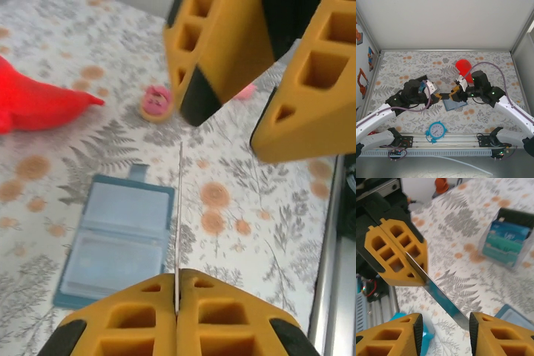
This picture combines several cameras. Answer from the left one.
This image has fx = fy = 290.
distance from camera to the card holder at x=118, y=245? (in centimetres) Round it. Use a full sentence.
The camera is separated from the card holder at x=118, y=245 by 32 cm.
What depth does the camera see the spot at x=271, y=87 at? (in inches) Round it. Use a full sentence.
The spot at x=271, y=87 has a depth from the camera of 22 in.
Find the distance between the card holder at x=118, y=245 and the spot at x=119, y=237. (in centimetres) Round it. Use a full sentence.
The estimated distance from the spot at x=119, y=237 to the card holder at x=118, y=245 is 1 cm.
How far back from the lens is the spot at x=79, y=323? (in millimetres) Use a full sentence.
From the viewpoint of this photo, the spot at x=79, y=323 is 61 mm away.
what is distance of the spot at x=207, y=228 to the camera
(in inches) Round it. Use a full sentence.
The depth of the spot at x=207, y=228 is 14 in.
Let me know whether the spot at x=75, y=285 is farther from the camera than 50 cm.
No.
